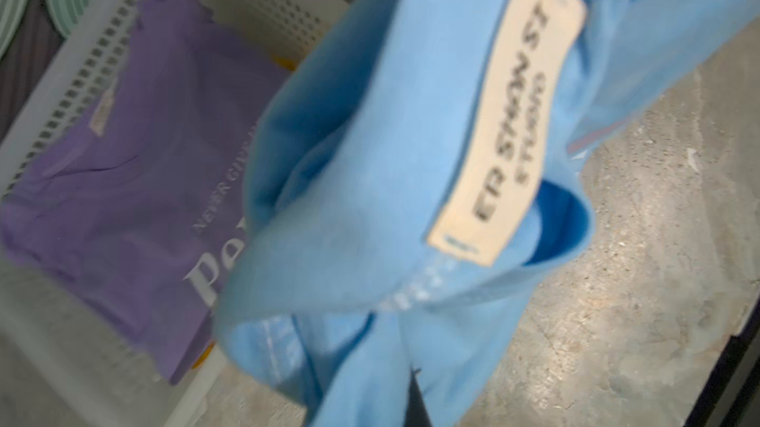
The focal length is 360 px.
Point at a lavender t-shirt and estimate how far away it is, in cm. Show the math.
Pixel: (122, 213)
Edges: (85, 302), (258, 50)
Apparent size = sqrt((258 - 85)^2 + (302 - 50)^2) = 306 px
Real size: about 26.2 cm
Depth = focal length * real size / apparent size = 360 * 26.2 / 306 = 30.8 cm
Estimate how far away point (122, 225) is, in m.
0.32
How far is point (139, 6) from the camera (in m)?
0.34
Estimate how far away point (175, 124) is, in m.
0.33
